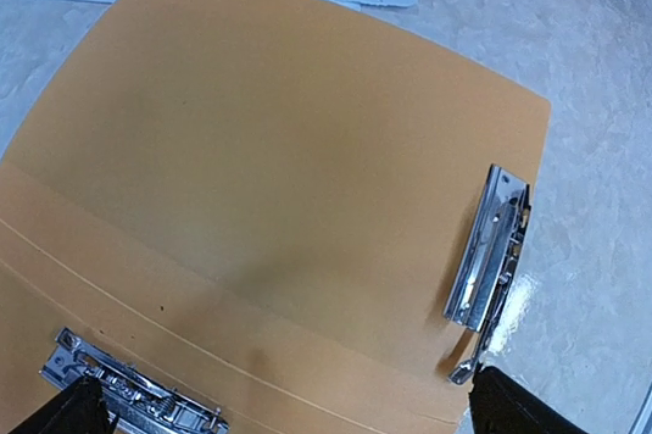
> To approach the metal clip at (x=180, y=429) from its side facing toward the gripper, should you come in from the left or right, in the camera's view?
right
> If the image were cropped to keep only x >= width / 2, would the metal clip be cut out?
yes
